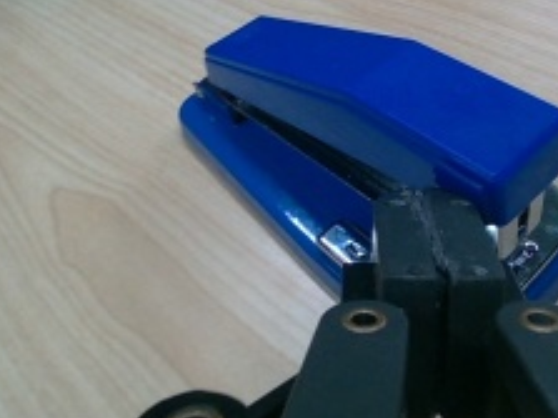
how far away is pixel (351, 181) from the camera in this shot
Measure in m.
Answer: 0.14 metres
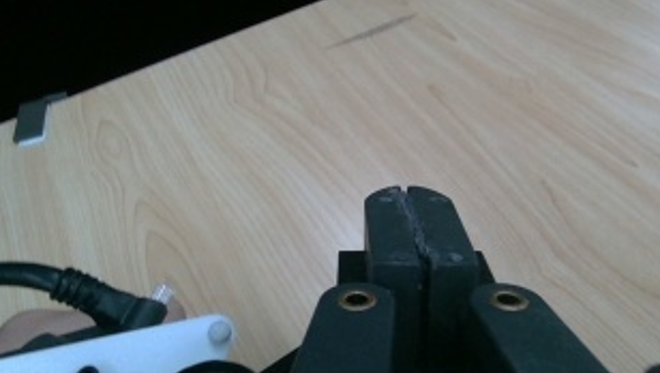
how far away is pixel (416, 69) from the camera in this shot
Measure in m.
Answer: 0.37 metres
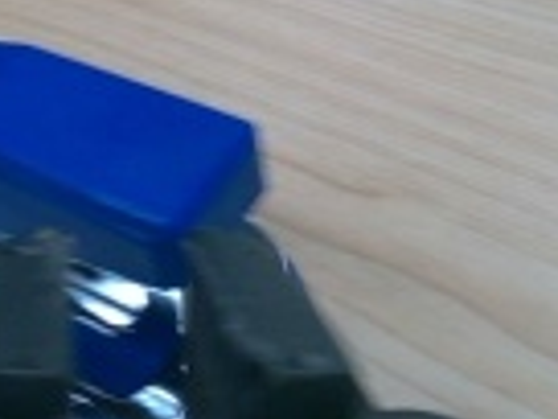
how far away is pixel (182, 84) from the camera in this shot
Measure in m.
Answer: 0.21 metres
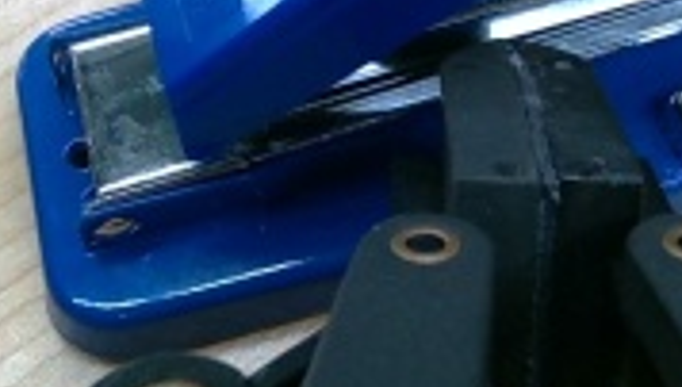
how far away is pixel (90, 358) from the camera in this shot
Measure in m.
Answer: 0.11 metres
